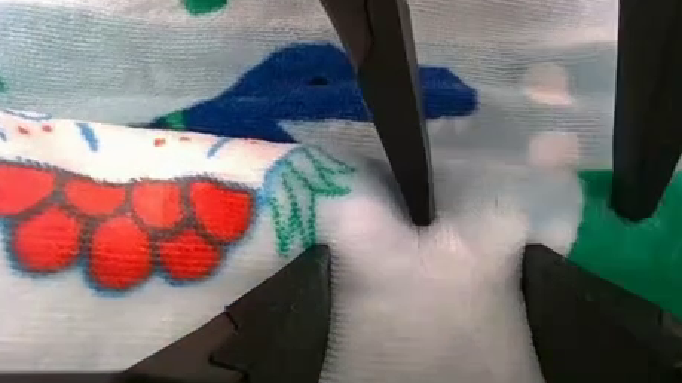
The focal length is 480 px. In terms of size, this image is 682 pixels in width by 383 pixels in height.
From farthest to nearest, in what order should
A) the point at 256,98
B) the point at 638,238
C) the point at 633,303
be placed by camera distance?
the point at 256,98 > the point at 638,238 > the point at 633,303

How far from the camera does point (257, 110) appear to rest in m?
0.141

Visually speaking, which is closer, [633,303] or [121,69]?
[633,303]

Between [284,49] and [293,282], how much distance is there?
8.2 cm

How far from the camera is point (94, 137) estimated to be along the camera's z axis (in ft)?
0.437

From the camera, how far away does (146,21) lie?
0.148 metres

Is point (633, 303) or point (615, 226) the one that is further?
point (615, 226)

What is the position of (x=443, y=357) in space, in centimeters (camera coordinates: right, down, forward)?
(2.2, 3.6, 10.2)

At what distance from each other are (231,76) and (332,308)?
0.252 ft

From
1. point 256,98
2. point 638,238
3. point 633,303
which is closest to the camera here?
point 633,303

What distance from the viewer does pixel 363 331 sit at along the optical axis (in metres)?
0.105

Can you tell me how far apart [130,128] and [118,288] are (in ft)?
0.151

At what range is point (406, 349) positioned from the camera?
103mm

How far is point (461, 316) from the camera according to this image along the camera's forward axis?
105mm

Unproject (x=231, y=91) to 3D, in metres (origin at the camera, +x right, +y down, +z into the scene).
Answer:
(-0.032, -0.030, 0.145)

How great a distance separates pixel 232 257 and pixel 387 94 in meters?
0.055

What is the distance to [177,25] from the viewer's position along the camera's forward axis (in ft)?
0.480

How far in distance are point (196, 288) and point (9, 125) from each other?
0.067m

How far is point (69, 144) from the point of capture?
0.130m

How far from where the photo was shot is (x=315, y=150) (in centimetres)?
12.8

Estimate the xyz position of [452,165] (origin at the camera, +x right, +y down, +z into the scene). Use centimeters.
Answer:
(2.9, -0.7, 12.4)

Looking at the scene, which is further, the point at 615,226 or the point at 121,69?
the point at 121,69
